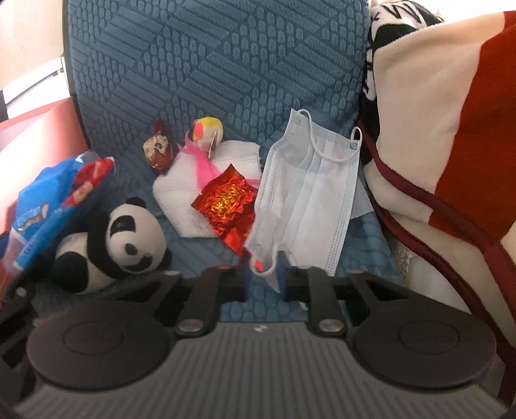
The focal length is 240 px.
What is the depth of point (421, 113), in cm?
14.1
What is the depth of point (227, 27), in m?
0.188
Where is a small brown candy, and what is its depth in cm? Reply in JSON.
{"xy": [158, 150], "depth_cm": 23.9}
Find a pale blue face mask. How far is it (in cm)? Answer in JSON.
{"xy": [310, 197], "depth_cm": 20.9}
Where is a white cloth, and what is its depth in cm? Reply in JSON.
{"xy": [187, 197], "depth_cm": 22.5}
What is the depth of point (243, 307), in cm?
16.5
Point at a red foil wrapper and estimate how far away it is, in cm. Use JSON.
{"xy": [226, 203], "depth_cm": 20.6}
